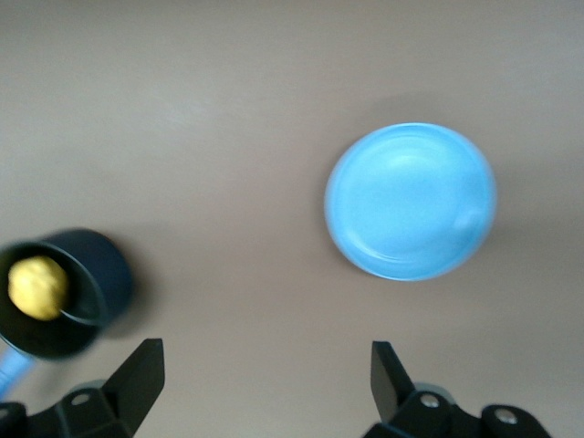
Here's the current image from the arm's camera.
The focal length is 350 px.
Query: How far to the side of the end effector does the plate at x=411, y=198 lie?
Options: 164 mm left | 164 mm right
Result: 164 mm right
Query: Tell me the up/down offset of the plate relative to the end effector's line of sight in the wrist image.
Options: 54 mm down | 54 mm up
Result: 54 mm up
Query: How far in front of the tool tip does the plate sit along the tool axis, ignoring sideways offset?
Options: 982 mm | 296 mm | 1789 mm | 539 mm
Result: 296 mm
